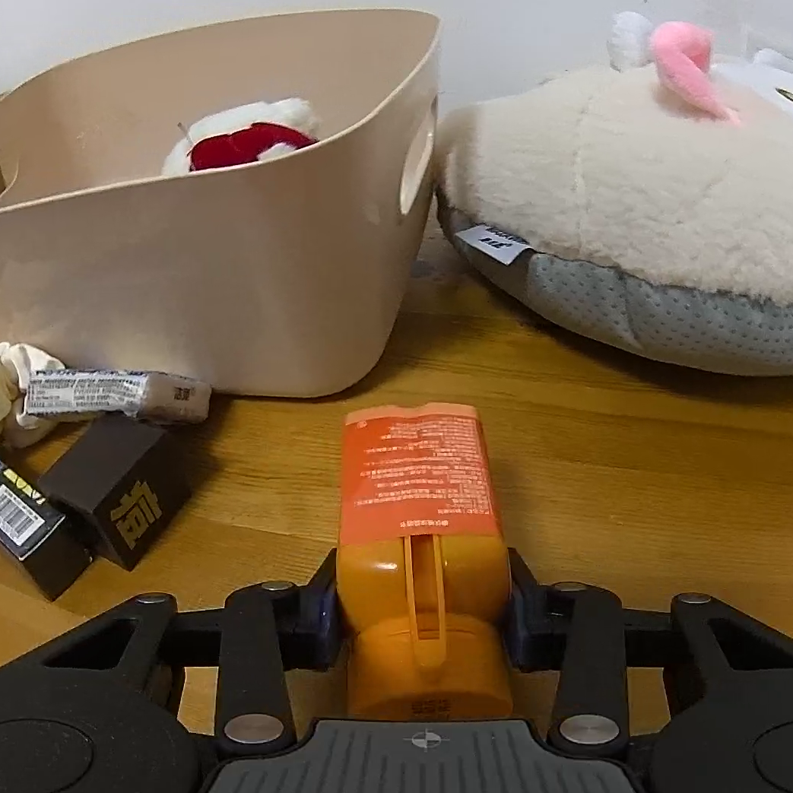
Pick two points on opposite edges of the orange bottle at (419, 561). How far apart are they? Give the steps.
Actual size ≈ 3.3 cm
Edges: (336, 562), (507, 560)
Apparent size = √((507 − 336)² + (562 − 560)²) = 171 px
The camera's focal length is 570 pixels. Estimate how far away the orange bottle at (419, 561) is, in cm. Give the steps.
Depth = focal length × actual size / apparent size = 570 × 3.3 / 171 = 11.0 cm
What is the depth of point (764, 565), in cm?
17.0
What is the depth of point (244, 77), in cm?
29.5
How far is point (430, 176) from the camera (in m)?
0.262
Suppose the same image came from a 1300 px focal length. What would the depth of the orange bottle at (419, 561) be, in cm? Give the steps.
Depth = focal length × actual size / apparent size = 1300 × 3.3 / 171 = 25.1 cm
